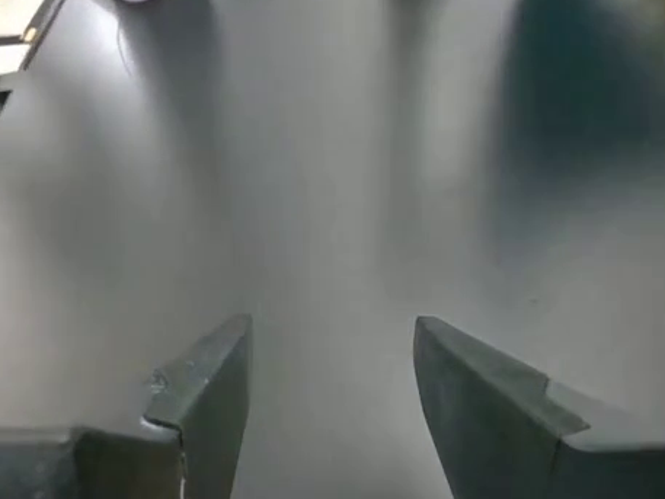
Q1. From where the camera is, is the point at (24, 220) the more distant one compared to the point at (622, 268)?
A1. Yes.

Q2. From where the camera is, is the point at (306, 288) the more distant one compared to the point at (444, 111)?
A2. No.

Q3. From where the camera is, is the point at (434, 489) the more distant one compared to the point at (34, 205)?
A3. No.

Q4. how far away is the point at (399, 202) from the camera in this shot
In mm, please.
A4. 290 mm.

